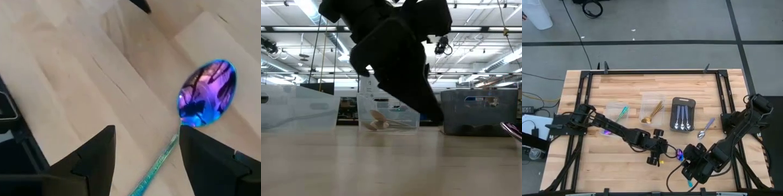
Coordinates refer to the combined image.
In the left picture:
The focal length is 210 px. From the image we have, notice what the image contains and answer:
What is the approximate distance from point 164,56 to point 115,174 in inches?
5.22

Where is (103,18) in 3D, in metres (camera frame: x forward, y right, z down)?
(0.240, -0.031, -0.092)

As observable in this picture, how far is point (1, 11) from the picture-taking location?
0.967 ft

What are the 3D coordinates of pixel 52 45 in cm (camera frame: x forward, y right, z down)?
(25.9, -9.8, -6.5)

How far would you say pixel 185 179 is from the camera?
0.637 ft

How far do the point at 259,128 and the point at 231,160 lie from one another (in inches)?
5.41

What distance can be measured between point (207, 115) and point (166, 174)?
7.1cm

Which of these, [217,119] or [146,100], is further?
[146,100]

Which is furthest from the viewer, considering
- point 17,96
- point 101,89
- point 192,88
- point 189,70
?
point 17,96

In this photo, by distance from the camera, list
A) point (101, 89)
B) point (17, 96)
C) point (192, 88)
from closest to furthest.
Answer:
point (192, 88) < point (101, 89) < point (17, 96)

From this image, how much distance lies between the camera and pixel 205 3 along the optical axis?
206 mm

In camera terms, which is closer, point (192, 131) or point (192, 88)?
point (192, 131)

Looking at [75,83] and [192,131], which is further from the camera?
[75,83]

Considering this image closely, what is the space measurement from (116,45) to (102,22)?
0.116ft

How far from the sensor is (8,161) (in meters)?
0.260

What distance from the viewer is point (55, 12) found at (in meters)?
0.264

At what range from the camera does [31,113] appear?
0.258 metres

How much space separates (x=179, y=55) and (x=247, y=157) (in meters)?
0.152

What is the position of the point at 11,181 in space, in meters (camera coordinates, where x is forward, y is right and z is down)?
(0.034, -0.020, 0.014)

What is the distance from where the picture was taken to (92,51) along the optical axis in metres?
0.240

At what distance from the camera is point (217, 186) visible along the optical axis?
71 millimetres

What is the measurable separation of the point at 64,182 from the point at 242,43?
203 millimetres

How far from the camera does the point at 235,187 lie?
6.1cm
